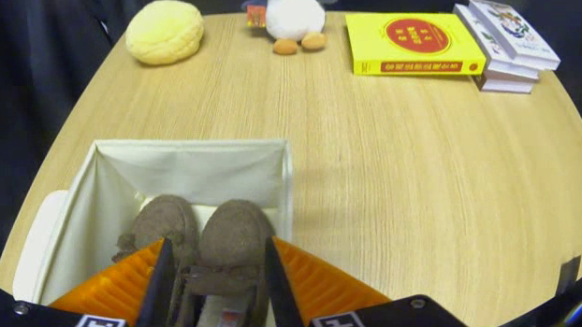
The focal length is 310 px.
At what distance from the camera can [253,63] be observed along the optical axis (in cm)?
56.0

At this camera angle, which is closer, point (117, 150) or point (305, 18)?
point (117, 150)

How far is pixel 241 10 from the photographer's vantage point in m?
0.756

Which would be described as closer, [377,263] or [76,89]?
[377,263]

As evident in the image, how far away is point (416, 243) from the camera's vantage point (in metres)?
0.371

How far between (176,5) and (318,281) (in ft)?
2.026

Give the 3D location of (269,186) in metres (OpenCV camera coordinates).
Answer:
(-0.022, 0.027, 0.312)

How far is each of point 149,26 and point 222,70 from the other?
17.5cm

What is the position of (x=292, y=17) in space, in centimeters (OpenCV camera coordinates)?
(1.5, -31.2, 52.0)

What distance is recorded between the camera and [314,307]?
0.096m

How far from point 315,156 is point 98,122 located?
394 mm

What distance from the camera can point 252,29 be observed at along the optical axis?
0.620 meters

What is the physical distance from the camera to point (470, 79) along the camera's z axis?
536mm

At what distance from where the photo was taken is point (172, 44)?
508mm

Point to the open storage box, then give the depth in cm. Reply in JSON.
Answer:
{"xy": [189, 164], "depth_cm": 28.4}

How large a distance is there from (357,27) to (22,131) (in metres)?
0.969

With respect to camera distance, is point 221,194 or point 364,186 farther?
point 364,186

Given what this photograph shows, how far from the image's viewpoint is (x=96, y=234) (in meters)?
0.265
